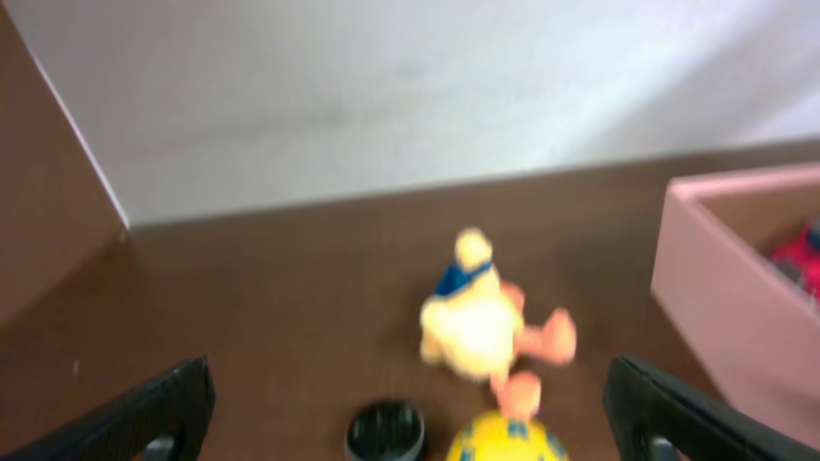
Input: If the gripper swept sideways toward the yellow lettered ball at (x=496, y=439), which of its sides, left or right, would the gripper reach last, as seen from the camera?
A: left
B: right
Output: B
Input: If this image is rotated 90 degrees clockwise, would the yellow plush duck at (x=477, y=334) end up below or above the gripper?
A: below
B: above
Output: A
